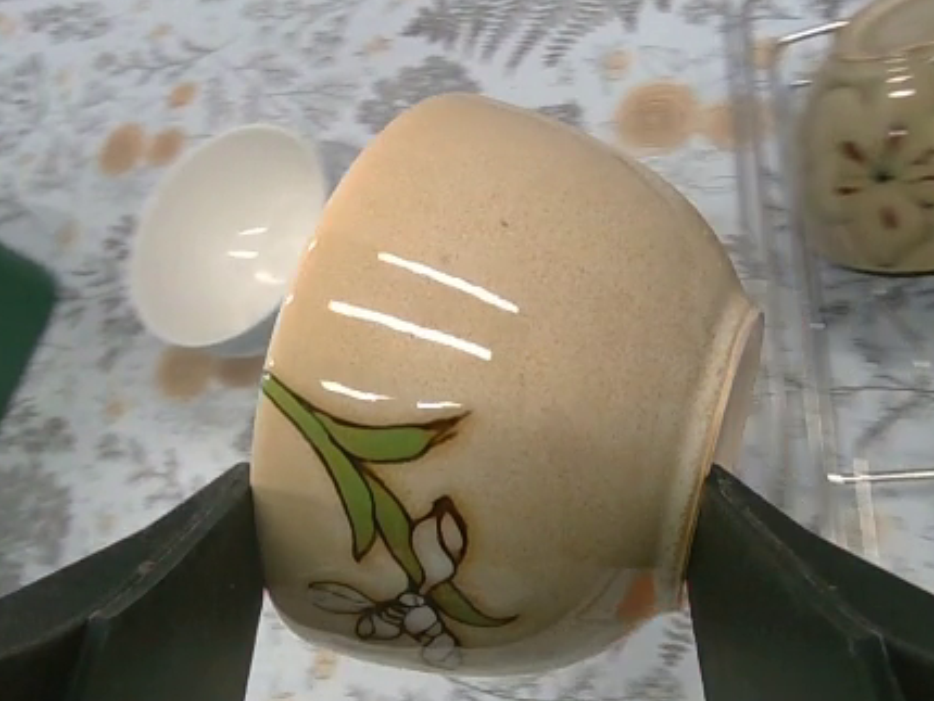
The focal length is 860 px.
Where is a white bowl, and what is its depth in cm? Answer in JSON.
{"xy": [231, 218], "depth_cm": 45.6}
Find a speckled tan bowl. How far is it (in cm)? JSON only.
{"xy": [515, 352], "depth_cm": 12.6}
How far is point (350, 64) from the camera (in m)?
0.502
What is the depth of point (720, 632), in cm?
12.6
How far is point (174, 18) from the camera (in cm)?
58.3
